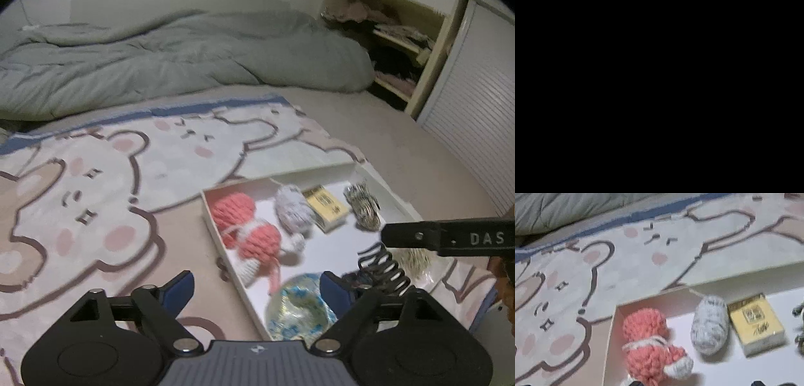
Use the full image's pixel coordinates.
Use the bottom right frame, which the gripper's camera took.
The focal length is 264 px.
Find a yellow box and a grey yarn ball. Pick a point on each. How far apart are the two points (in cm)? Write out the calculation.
Yellow box: at (755, 323), depth ~ 31.9 cm
Grey yarn ball: at (709, 323), depth ~ 31.7 cm
Difference across the image ~ 5.7 cm
Depth difference = 31.9 - 31.7 = 0.2 cm
Total distance = sqrt(difference across the image**2 + depth difference**2) = sqrt(5.7**2 + 0.2**2) = 5.7 cm
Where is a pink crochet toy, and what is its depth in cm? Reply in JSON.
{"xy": [650, 347], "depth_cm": 30.1}
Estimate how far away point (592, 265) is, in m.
0.524
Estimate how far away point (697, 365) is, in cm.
33.1
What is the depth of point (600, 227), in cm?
62.8
